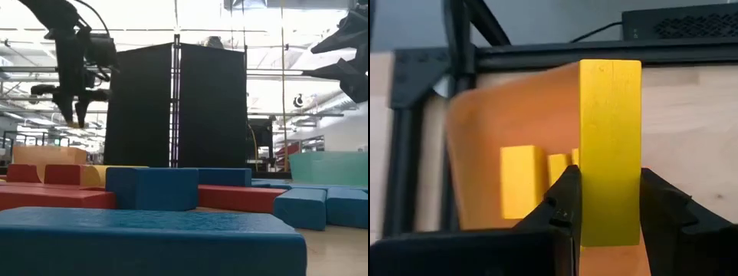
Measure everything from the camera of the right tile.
The maximum extent of the yellow block at x=611, y=138 is roughly 7.0 centimeters.
The width of the yellow block at x=611, y=138 is 2.3 centimeters.
As far as I can tell, the yellow block at x=611, y=138 is 9.4 centimeters from the camera.
